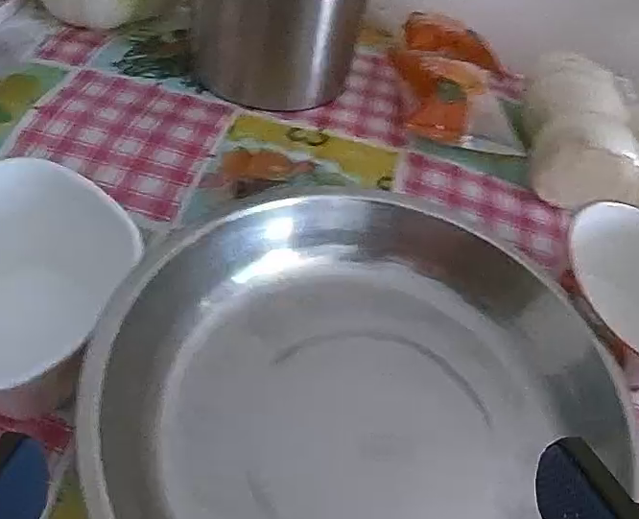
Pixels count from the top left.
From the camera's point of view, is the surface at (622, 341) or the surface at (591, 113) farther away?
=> The surface at (591, 113)
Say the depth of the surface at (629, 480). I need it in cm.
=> About 21.7 cm
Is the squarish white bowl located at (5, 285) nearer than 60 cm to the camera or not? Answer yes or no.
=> Yes
